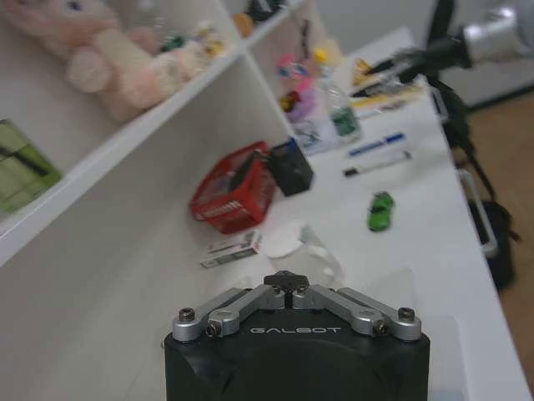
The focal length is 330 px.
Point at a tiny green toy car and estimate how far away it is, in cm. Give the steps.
Position in the image: (380, 210)
Edge pixels: (370, 210), (391, 214)
Apparent size = sqrt((391 - 370)^2 + (214 - 210)^2) = 21 px
Physical size ≈ 3.6 cm
Distance = focal length * physical size / apparent size = 330 * 3.6 / 21 = 56.6 cm
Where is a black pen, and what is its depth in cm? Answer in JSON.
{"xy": [376, 164], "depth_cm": 71.2}
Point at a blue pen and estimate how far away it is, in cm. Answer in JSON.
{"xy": [378, 144], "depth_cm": 77.6}
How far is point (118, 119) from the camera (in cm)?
65.9
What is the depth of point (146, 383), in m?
0.566
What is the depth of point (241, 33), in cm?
92.1
